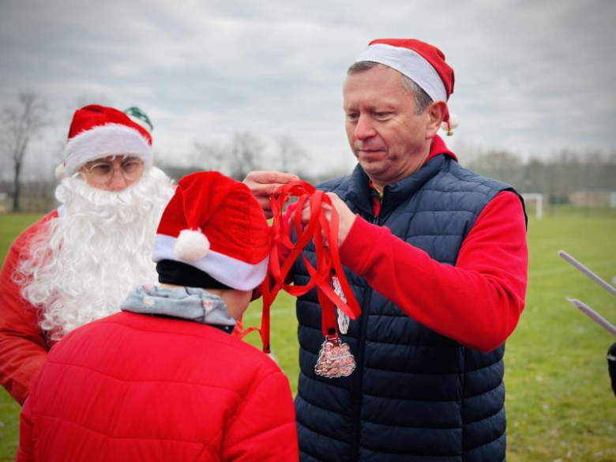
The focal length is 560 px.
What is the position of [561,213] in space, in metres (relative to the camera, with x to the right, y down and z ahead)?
(26.09, -1.79, 57.97)

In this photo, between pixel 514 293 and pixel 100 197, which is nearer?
pixel 514 293

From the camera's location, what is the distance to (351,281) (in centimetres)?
226

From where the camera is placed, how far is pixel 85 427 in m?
1.52

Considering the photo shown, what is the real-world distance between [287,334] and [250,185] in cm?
798

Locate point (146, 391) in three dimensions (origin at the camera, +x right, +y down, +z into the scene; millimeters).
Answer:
(-427, 424, 1487)

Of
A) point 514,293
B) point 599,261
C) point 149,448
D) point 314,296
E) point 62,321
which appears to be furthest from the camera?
point 599,261

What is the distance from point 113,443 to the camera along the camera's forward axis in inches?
57.6

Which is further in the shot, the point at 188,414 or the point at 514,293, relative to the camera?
the point at 514,293

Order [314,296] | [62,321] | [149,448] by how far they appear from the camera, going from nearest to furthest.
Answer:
[149,448], [314,296], [62,321]

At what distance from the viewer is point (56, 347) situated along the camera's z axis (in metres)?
1.72

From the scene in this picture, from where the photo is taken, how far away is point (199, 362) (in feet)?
4.99

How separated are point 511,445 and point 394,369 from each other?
4.19m

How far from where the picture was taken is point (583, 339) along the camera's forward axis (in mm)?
9469

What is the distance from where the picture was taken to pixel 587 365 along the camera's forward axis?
8039 mm

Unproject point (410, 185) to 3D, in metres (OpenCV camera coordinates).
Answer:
(0.41, -0.18, 2.26)

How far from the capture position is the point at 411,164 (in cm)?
230

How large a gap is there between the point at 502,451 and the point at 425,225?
3.17ft

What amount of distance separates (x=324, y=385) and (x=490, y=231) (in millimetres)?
891

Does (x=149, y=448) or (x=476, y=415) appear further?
(x=476, y=415)

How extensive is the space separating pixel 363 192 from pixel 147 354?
1191mm

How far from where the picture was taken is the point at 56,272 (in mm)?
3104

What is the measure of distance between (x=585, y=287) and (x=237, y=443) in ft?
49.4
